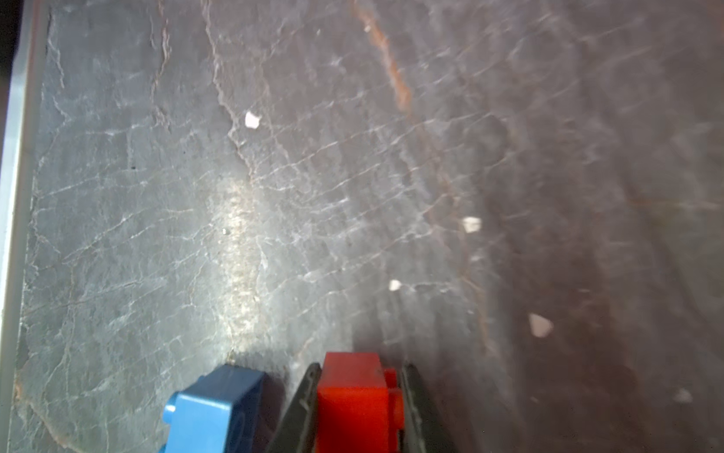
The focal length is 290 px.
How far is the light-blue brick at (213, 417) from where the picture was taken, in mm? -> 96
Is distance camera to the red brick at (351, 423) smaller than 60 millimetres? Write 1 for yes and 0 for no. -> 0
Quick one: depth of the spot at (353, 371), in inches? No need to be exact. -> 4
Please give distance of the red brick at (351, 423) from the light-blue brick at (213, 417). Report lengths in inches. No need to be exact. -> 2
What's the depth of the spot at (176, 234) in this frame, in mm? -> 136
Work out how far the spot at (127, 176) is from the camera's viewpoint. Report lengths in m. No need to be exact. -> 0.14
